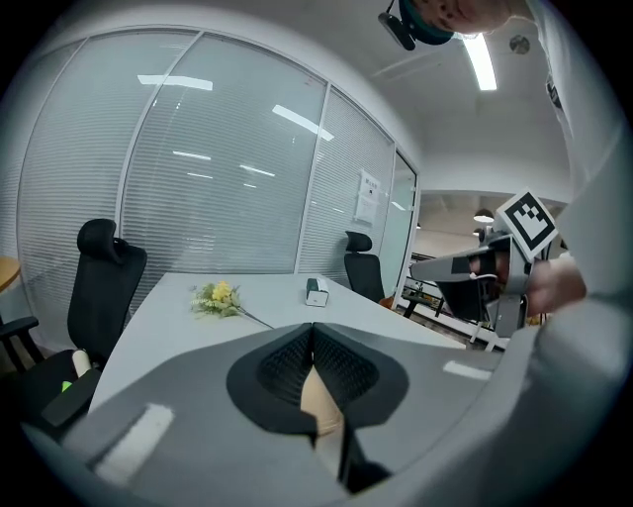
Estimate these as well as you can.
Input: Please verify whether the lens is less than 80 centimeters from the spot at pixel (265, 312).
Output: yes
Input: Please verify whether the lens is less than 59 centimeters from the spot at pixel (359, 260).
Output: no
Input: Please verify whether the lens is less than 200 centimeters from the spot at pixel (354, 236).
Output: yes
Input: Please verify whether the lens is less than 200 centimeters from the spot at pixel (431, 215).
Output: no
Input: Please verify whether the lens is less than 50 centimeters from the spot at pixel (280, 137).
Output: no
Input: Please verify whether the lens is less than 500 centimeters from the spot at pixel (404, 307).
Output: yes
